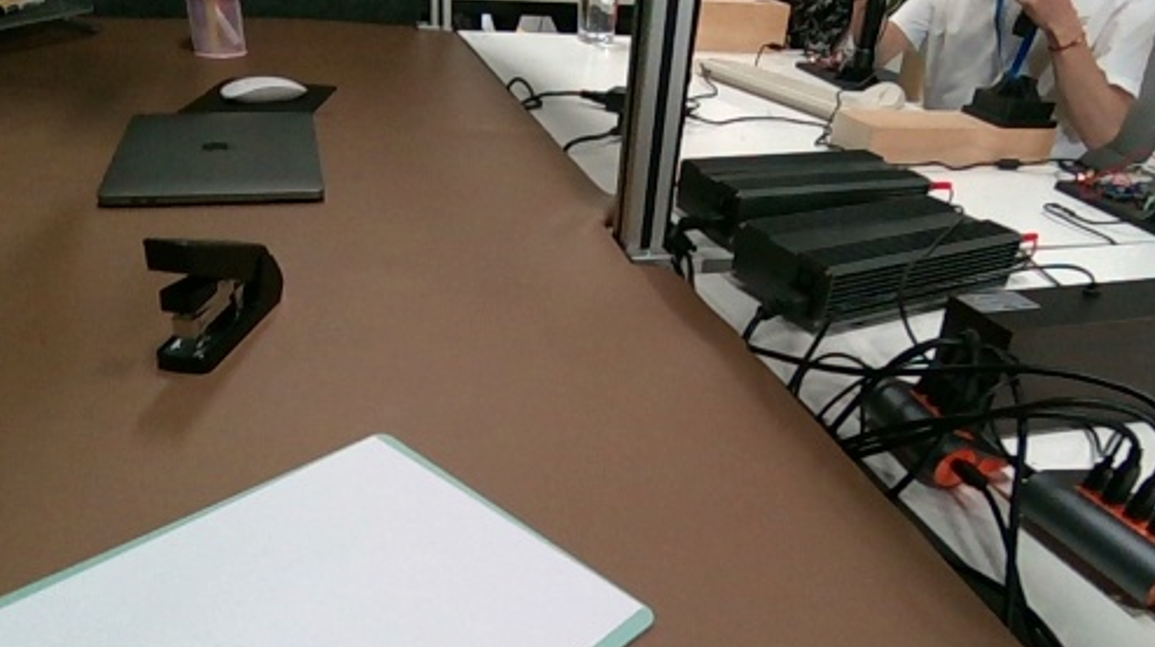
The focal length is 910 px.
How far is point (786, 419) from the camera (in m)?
0.62
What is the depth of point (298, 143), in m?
1.04
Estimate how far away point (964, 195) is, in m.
1.13
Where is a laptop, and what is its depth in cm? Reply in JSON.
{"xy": [178, 157], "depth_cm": 96.8}
